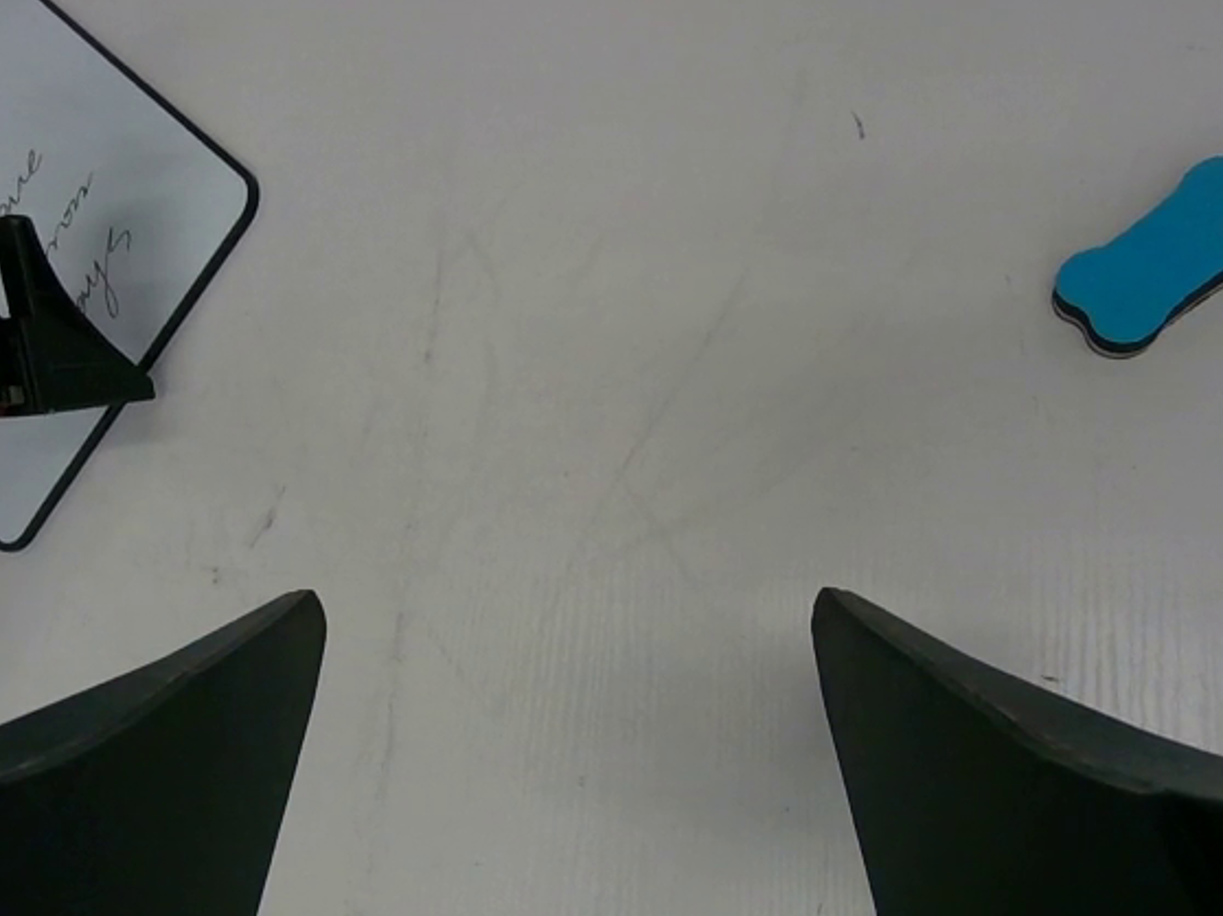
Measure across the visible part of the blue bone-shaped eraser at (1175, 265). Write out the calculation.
Real span ~ 3.7 cm
Opposite edges: (1140, 218), (1201, 301)
Apparent span = sqrt((1201 - 1140)**2 + (301 - 218)**2) = 103 px
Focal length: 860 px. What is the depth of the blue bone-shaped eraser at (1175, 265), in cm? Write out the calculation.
Distance from the camera = focal length * real span / apparent span = 860 * 3.7 / 103 = 30.9 cm
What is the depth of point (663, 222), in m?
0.40
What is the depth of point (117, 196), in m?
0.58
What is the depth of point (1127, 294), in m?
0.30
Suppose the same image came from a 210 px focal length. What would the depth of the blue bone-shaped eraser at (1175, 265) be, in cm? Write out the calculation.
Distance from the camera = focal length * real span / apparent span = 210 * 3.7 / 103 = 7.5 cm
